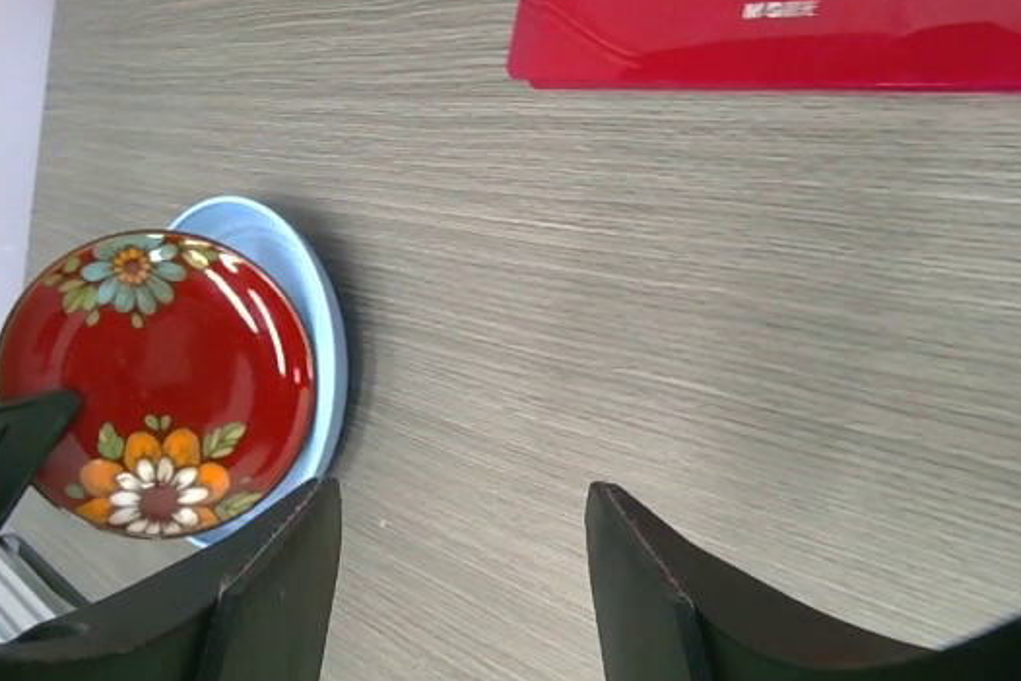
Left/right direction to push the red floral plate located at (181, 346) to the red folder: right.
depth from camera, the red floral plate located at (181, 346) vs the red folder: farther
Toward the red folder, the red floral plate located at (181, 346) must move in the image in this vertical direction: up.
